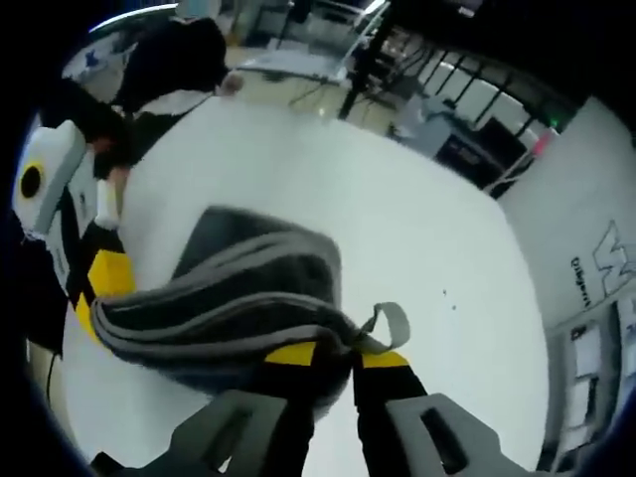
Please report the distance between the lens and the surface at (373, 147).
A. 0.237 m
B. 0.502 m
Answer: B. 0.502 m
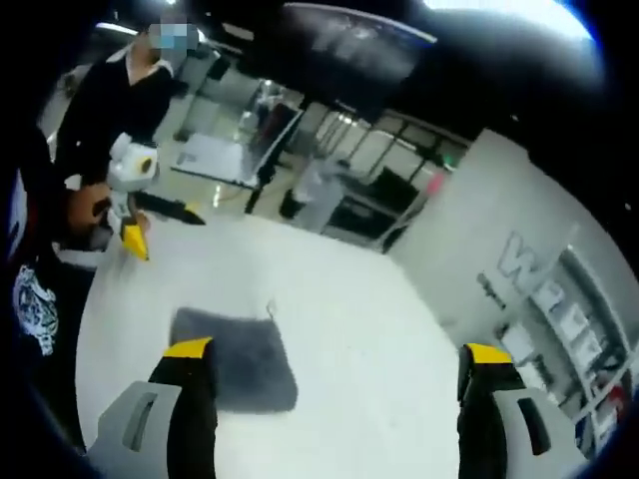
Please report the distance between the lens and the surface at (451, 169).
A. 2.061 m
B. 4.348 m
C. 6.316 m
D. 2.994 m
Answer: D. 2.994 m
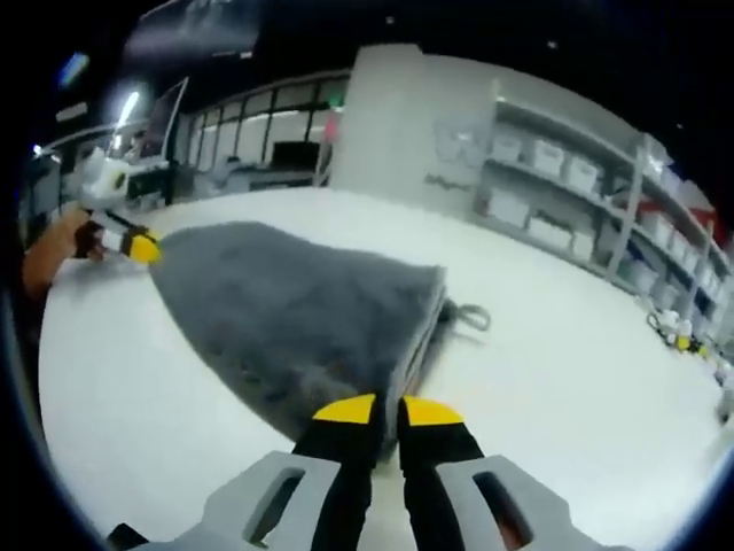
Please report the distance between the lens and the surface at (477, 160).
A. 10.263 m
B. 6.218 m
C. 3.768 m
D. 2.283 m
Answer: D. 2.283 m
